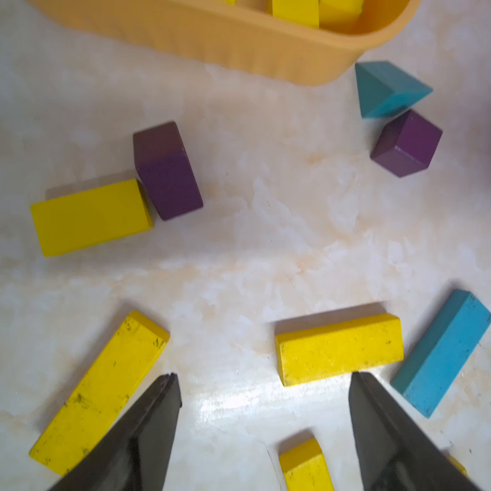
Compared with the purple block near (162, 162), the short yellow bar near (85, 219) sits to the left in the photo.
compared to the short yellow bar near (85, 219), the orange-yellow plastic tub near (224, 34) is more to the right in this shot.
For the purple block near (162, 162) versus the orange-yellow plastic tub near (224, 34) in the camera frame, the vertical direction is down.
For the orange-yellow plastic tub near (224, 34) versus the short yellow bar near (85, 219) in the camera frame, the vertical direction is up.
